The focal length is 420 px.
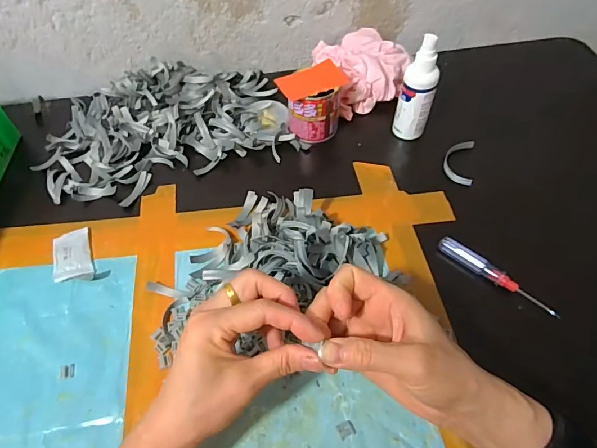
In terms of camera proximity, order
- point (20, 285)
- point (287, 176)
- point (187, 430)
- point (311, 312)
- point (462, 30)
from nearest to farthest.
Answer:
point (187, 430) < point (311, 312) < point (20, 285) < point (287, 176) < point (462, 30)

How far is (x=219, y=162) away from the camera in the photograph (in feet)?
1.74

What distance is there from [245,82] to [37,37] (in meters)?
0.29

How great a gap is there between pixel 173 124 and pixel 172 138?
0.02m

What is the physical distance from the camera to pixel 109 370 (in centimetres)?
37.0

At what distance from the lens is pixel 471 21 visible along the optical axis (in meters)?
0.64

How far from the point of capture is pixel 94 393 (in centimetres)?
36.0

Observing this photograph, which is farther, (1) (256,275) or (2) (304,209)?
(2) (304,209)

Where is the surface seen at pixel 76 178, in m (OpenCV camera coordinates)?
(-0.286, -0.059, 0.516)

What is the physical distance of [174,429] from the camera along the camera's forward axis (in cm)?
26.0

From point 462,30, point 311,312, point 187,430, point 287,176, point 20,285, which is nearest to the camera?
point 187,430

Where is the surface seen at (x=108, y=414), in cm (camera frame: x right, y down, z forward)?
(-16.6, 16.6, 34.9)

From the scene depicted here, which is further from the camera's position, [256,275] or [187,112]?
[187,112]

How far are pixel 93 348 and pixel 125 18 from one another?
0.43 metres

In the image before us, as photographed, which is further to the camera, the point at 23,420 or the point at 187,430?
the point at 23,420

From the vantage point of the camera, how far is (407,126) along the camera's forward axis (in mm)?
533

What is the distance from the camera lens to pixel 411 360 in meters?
0.27

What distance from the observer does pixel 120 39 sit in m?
0.57

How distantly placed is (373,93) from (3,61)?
1.708 feet

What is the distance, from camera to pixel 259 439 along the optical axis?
34.1 cm

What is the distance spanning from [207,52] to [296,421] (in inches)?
19.98

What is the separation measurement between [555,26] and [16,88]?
817 mm

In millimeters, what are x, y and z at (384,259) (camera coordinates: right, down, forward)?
(88, 37, 439)
